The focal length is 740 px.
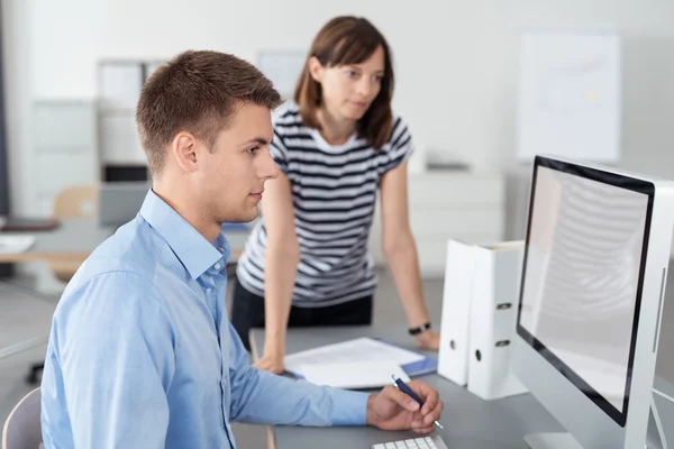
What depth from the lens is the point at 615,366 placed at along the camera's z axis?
3.32 ft

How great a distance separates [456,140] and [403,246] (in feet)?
12.5

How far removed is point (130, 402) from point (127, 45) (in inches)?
183

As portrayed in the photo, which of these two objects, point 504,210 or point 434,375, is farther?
point 504,210

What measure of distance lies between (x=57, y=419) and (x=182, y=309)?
224 millimetres

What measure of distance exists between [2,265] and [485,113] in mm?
3633

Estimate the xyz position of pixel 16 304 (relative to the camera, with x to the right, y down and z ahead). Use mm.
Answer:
(-925, 232, 2131)

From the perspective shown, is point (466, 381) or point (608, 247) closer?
point (608, 247)

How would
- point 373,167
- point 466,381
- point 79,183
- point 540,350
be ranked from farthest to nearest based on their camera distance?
point 79,183
point 373,167
point 466,381
point 540,350

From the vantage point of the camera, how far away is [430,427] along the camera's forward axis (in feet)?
4.17

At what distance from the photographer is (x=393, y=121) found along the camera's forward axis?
6.18 ft

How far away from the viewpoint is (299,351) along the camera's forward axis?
5.56ft

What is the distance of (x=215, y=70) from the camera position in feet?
3.56

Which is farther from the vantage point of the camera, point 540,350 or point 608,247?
point 540,350

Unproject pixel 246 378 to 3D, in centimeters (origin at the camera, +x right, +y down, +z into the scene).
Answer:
(-17, 28, 136)

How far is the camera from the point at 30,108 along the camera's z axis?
5.09m

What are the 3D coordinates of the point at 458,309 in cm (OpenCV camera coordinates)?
(25, 17, 152)

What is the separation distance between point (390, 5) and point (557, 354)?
4526 millimetres

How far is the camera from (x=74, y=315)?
3.06ft

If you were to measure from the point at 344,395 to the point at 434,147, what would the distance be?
14.3 ft

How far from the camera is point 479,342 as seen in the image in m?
1.47

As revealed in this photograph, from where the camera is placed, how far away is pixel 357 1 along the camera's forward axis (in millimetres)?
5328

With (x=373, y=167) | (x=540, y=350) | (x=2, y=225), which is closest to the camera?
(x=540, y=350)
